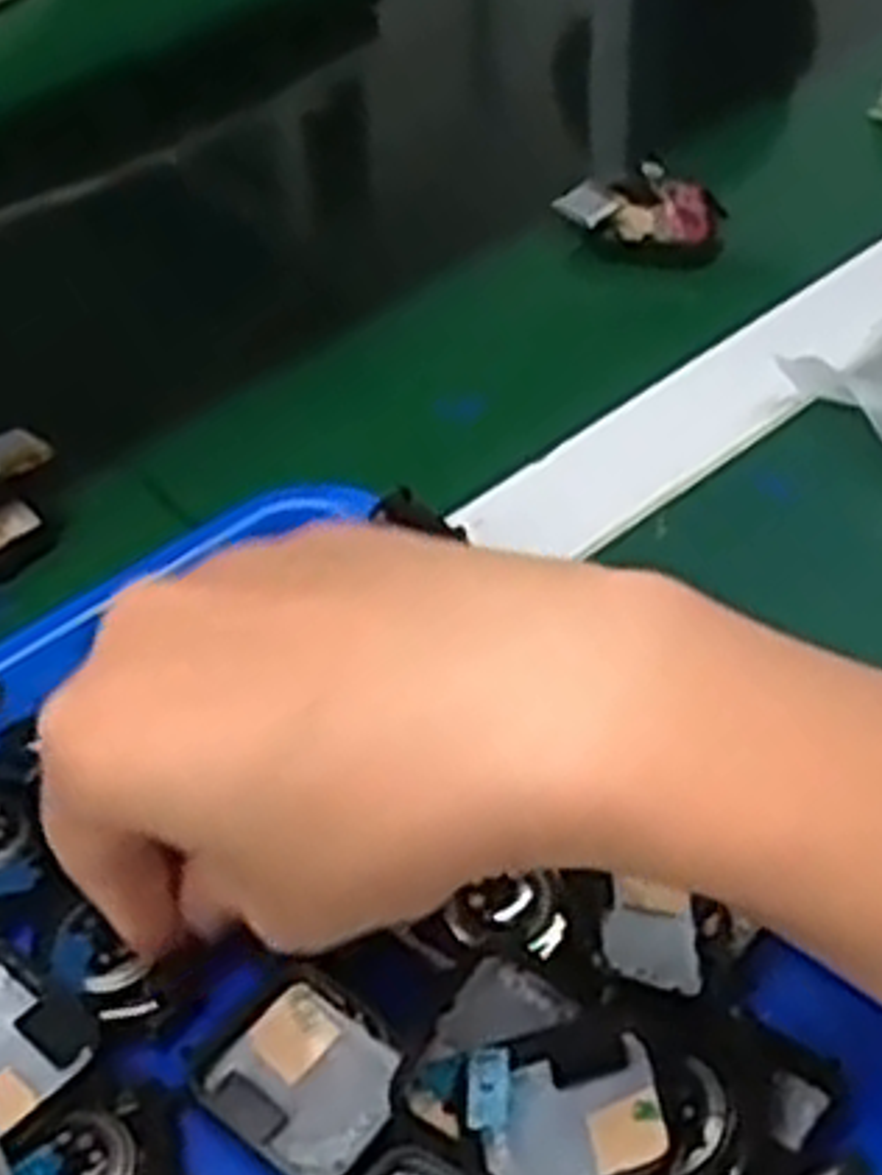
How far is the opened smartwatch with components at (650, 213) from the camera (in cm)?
59.1
